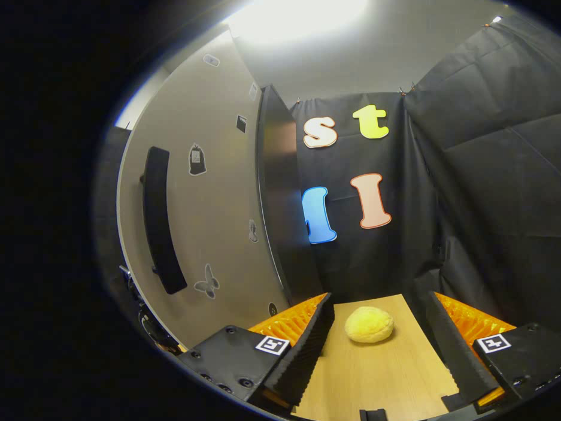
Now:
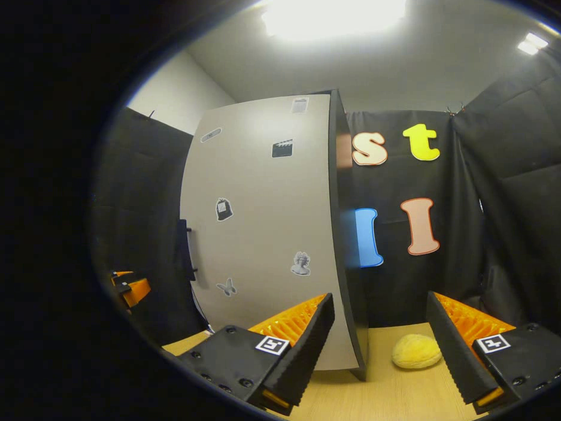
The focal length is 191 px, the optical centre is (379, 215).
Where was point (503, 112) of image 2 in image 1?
[447, 86]
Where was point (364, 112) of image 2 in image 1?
[316, 99]
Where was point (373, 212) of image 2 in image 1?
[324, 190]
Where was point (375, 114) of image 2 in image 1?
[326, 99]
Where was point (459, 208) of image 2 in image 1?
[409, 182]
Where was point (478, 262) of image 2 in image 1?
[432, 234]
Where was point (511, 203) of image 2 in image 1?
[455, 173]
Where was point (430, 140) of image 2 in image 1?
[379, 119]
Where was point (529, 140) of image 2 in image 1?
[470, 110]
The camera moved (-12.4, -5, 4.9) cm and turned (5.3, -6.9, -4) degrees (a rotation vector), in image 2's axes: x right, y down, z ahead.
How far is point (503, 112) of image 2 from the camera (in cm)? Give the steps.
Same point in image 1: (447, 86)
Lens distortion: too large to triangulate
Depth by eye ≈ 58.5 cm
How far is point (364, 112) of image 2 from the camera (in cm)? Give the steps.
Same point in image 1: (316, 99)
Lens distortion: too large to triangulate
Depth by eye ≈ 100.2 cm
